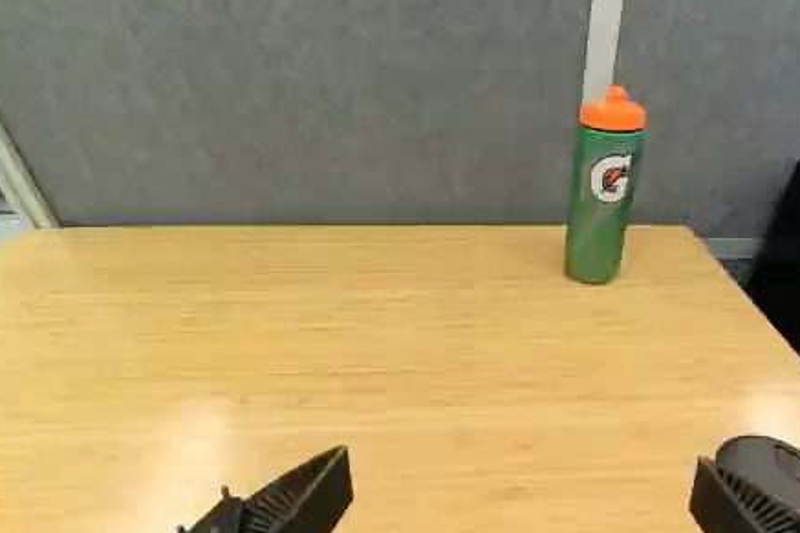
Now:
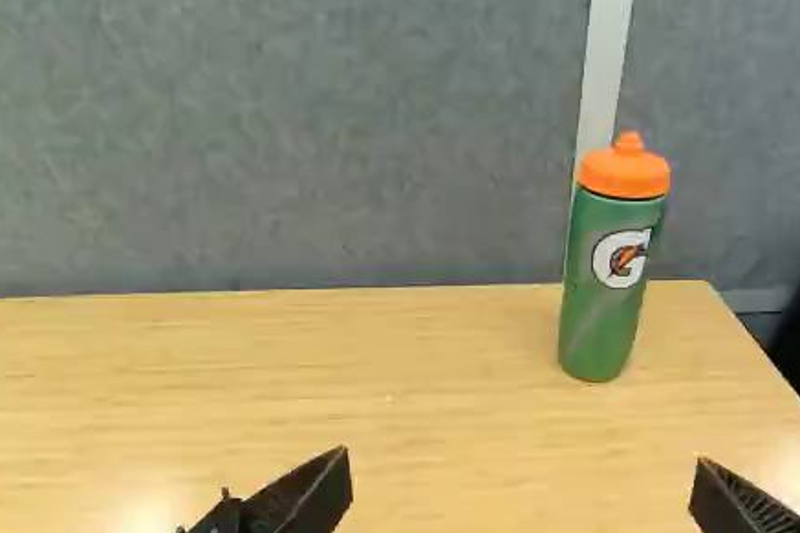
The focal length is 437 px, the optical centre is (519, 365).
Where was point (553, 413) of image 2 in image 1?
[560, 300]
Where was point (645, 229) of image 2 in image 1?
[626, 155]
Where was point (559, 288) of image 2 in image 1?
[566, 221]
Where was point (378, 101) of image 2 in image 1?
[430, 72]
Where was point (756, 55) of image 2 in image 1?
[721, 39]
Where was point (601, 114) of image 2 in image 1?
[600, 83]
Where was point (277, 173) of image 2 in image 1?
[350, 128]
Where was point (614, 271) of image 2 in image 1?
[605, 188]
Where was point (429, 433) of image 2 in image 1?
[469, 308]
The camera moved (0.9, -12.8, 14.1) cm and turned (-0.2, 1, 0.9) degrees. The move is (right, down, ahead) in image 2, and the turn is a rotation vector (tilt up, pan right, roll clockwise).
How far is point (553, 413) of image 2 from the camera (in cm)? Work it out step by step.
Same point in image 1: (560, 300)
Lens distortion: small
With the camera's turn undone = (560, 300) rotated by (0.2, -1, -0.9) degrees = (551, 298)
Disparity in y = 298 - 413 = -115 px
Pixels from centre = 298 - 365 = -67 px
Depth = (focal length × move down - pixels from centre × move ahead) / disparity = (437 × (-12.8) - (-67) × 14.1) / (-115) = (-5593.6 - (-944.7)) / (-115) = -4648.9 / (-115) = 40.4 cm
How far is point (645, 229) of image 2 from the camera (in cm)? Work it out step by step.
Same point in image 1: (626, 155)
Lens distortion: small
With the camera's turn undone = (626, 155) rotated by (0.2, -1, -0.9) degrees = (615, 152)
Disparity in y = 152 - 229 = -77 px
Pixels from centre = 152 - 365 = -213 px
Depth = (focal length × move down - pixels from centre × move ahead) / disparity = (437 × (-12.8) - (-213) × 14.1) / (-77) = (-5593.6 - (-3003.3)) / (-77) = -2590.3 / (-77) = 33.6 cm
